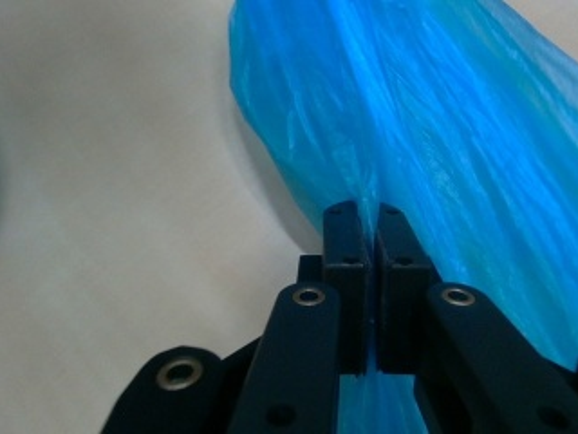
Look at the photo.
The range from the camera to the blue plastic bag at pixel <499, 172> is 11.6 cm.
The picture puts the point at <461, 201> at a depth of 11.3 cm.
The point at <134, 243> has a depth from the camera of 13.0 cm.
Of the point at <394, 248> and the point at <398, 149>, the lower depth value goes to the point at <394, 248>.
Looking through the camera, the point at <340, 62> is about 14.5 cm away.
The depth of the point at <300, 158> is 12.4 cm.
From the lens, the point at <55, 62> is about 17.2 cm away.
